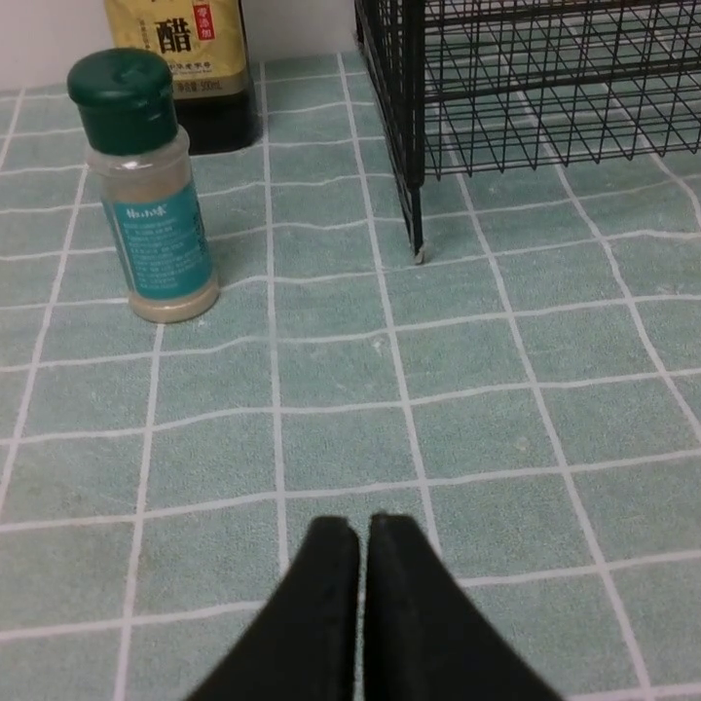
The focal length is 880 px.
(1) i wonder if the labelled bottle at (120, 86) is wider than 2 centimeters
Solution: Yes.
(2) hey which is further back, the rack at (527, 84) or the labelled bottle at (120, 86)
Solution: The rack, by depth.
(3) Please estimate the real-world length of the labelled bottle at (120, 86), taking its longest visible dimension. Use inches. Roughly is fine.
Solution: It's about 4 inches long.
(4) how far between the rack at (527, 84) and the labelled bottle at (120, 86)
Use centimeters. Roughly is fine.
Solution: 26 centimeters or so.
